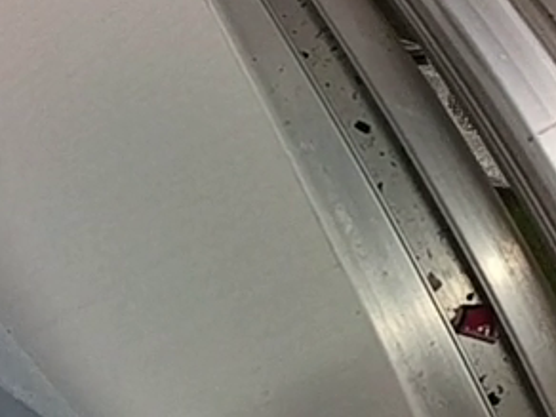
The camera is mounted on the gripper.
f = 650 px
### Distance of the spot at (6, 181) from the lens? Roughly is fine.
Around 12 centimetres.

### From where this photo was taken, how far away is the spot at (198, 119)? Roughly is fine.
Maybe 11 centimetres.

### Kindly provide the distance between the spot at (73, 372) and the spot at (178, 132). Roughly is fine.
Estimated: 5 centimetres.

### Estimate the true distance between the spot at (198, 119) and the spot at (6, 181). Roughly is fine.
4 centimetres

